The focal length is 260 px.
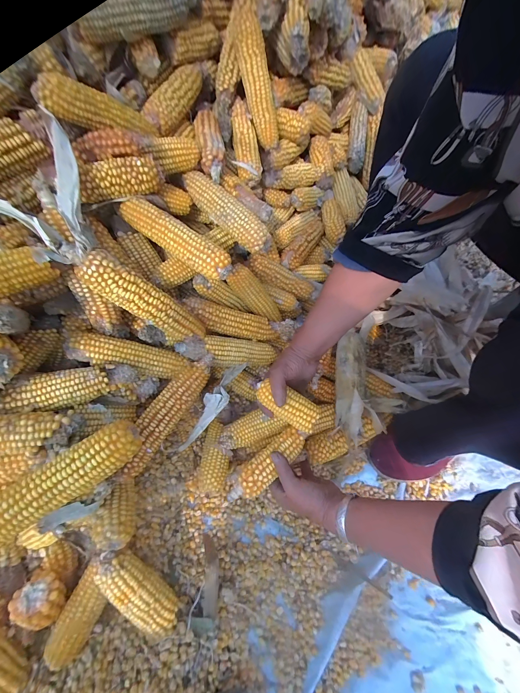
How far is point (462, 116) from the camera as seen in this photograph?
186 mm

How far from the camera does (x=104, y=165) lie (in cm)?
32.8

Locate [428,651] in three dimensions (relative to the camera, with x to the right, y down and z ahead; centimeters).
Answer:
(24.8, 45.0, 38.1)

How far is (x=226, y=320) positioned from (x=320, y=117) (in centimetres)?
51.7

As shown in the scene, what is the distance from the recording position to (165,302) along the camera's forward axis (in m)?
0.360

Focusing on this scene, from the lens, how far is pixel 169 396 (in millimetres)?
372

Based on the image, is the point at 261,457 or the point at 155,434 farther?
the point at 261,457

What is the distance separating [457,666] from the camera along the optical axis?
1.228 feet

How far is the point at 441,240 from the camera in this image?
0.263 m

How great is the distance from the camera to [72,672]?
315mm

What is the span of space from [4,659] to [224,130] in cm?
79.6

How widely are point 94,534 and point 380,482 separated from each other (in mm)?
450

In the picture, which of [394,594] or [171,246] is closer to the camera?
[171,246]

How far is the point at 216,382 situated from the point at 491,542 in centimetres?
41.1

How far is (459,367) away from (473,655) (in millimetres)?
427

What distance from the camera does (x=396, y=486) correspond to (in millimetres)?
468

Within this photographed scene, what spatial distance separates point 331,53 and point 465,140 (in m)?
0.571

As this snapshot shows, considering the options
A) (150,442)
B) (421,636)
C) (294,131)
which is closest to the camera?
(150,442)

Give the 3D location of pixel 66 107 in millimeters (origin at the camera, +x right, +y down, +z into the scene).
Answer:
(-220, -272, 293)

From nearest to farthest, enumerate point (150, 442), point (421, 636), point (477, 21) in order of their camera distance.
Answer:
point (477, 21) → point (150, 442) → point (421, 636)

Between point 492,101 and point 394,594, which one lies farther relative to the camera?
point 394,594

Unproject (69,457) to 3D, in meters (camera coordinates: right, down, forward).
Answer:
(-0.200, 0.117, 0.272)

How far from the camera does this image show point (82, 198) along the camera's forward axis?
0.335 m
